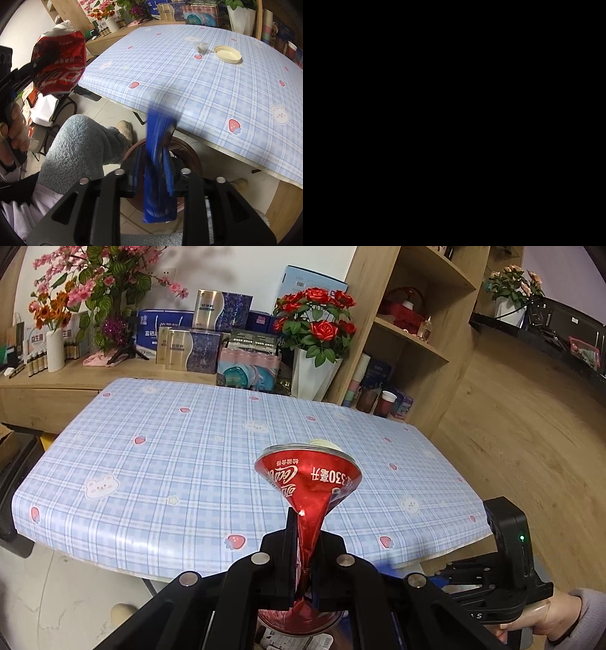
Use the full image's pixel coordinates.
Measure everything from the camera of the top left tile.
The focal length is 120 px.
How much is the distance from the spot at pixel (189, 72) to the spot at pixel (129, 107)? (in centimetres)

about 17.9 cm

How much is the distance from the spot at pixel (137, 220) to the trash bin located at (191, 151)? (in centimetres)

about 57.6 cm

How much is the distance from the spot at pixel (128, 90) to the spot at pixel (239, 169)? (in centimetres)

about 69.7 cm

